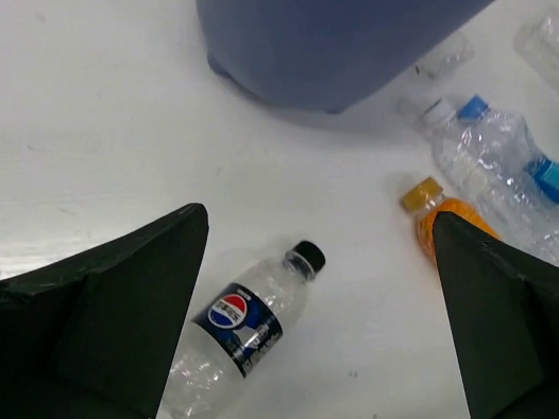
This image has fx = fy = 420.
**Question:** Is the orange bottle to the left or right of the gripper in the image?
A. left
B. right
**Answer:** B

**Question:** From the camera's view, to reach the orange bottle, which way must the blue bin at <321, 2> travel horizontally?
A. left
B. right
**Answer:** B

**Question:** What is the depth of the blue bin at <321, 2> relative to the orange bottle, as seen from the camera: farther or closer?
A. closer
B. farther
**Answer:** A

**Question:** Regarding the picture, is the orange bottle down or up from the blue bin at <321, 2>?
A. down
B. up
**Answer:** A

